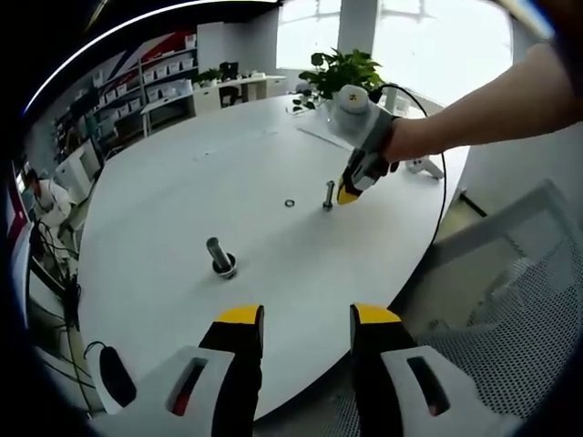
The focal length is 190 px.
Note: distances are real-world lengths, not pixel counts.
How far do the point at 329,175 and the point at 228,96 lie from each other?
433.7 cm

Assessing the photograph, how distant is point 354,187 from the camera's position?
29.3 cm

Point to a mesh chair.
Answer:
[511, 300]

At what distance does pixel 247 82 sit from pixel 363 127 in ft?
12.016

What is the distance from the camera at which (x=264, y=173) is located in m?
0.442

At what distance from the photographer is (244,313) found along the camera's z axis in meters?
0.094

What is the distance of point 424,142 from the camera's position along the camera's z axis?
0.644 ft

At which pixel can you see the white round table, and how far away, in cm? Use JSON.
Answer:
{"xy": [182, 181], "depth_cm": 42.0}

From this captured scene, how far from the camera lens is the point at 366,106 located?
0.616 ft

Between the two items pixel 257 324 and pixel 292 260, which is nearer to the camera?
pixel 257 324

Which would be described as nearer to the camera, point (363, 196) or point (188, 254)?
point (188, 254)

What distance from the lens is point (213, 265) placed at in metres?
0.250

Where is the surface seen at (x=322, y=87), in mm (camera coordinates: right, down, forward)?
(87, -640, 764)

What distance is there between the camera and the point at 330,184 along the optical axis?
33.6 centimetres

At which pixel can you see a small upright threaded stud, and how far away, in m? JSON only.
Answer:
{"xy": [328, 195], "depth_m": 0.347}

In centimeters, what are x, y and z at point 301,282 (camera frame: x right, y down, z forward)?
(-0.3, 8.6, 26.2)

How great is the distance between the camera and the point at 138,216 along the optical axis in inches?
13.05

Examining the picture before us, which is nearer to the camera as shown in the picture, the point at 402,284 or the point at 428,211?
the point at 402,284

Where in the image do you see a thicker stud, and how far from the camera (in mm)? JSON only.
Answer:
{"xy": [219, 259], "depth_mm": 233}

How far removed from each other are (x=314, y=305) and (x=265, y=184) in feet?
0.905

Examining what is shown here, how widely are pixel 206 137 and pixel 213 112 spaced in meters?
0.434
